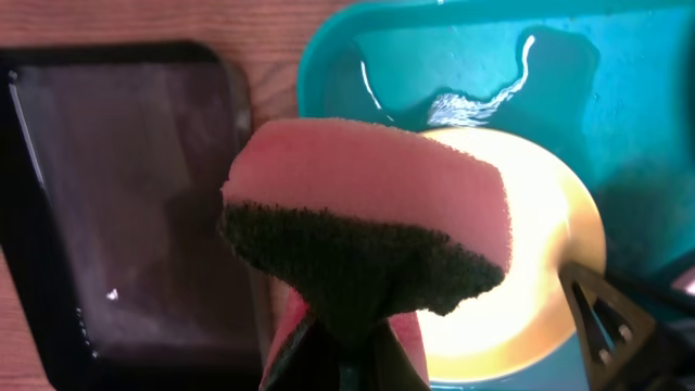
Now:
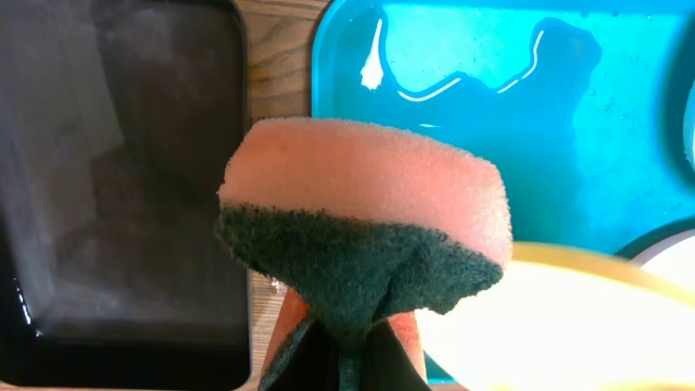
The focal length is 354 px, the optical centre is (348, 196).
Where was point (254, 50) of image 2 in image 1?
[253, 92]
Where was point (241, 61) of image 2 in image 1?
[242, 104]
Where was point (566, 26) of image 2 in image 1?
[555, 32]
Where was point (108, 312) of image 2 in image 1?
[149, 336]
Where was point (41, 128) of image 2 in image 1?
[92, 177]
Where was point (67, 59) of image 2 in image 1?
[108, 118]
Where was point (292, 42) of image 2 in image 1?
[285, 82]
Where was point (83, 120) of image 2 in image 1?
[121, 167]
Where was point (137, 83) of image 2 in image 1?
[160, 132]
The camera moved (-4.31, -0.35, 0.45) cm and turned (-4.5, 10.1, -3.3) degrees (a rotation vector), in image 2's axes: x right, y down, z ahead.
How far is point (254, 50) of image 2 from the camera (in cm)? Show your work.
Same point in image 1: (253, 92)
Lens distortion: small
Corrected for the turn = (253, 92) rotated by (4.5, -10.1, 3.3) degrees = (186, 45)
Shift in x = 186 - 254 = -68 px
Pixels from centre = 186 - 348 = -162 px
Depth = (focal length · move right - pixels from centre · move ahead) / shift = (354 · (-4.31) - (-162) · 0.45) / (-68) = (-1525.74 - (-72.9)) / (-68) = -1452.84 / (-68) = 21.4 cm
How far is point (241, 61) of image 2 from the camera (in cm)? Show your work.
Same point in image 1: (242, 104)
Lens distortion: small
Corrected for the turn = (242, 104) rotated by (4.5, -10.1, 3.3) degrees = (173, 57)
Shift in x = 173 - 241 = -68 px
Pixels from centre = 173 - 348 = -175 px
Depth = (focal length · move right - pixels from centre · move ahead) / shift = (354 · (-4.31) - (-175) · 0.45) / (-68) = (-1525.74 - (-78.75)) / (-68) = -1446.99 / (-68) = 21.3 cm
